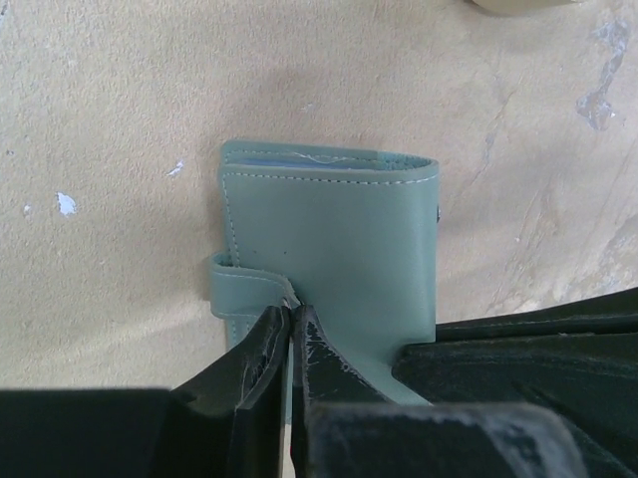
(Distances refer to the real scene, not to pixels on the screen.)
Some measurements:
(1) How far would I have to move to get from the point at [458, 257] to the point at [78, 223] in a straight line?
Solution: It's about 0.177 meters.
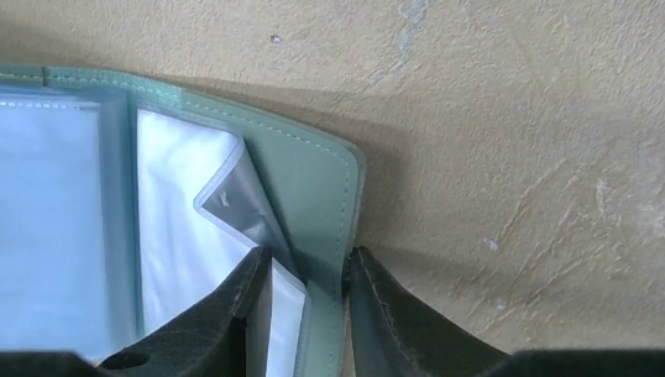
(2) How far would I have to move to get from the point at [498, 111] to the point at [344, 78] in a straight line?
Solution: It's about 0.040 meters.
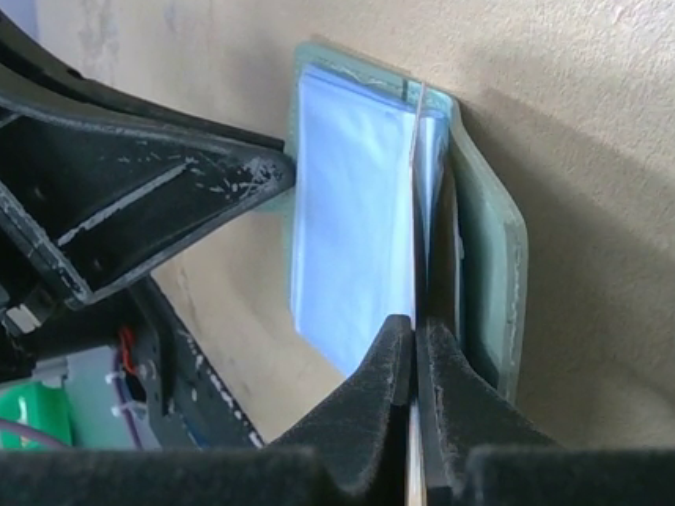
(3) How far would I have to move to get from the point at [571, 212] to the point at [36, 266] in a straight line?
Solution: It's about 0.172 meters.
